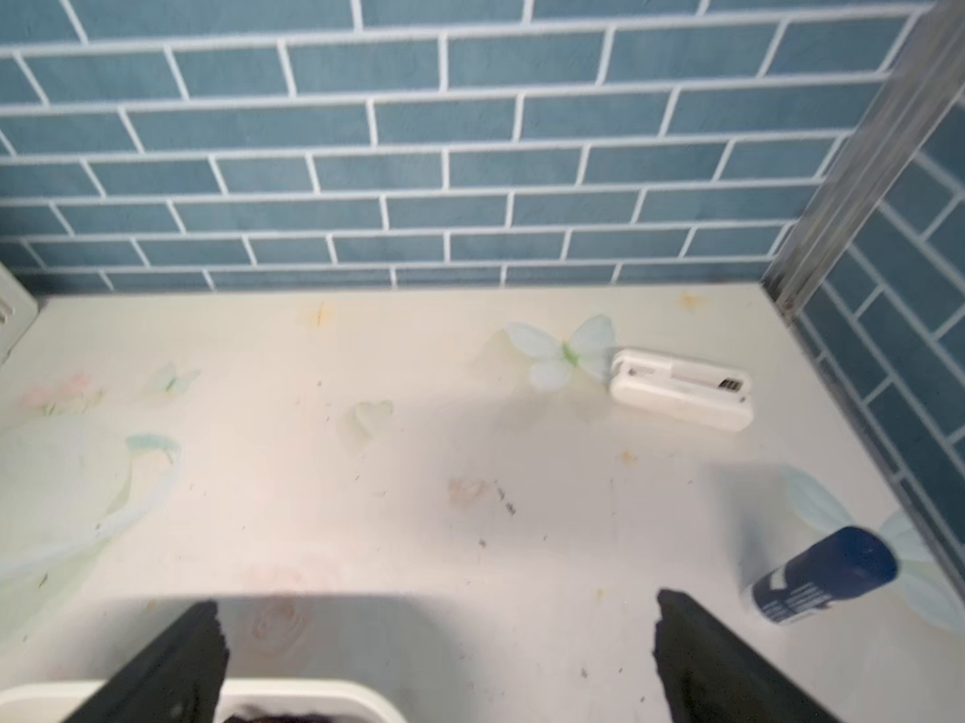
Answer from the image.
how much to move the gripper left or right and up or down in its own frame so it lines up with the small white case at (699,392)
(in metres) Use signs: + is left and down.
-0.213, 0.089

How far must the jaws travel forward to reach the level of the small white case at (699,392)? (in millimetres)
237

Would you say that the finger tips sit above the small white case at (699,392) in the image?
no

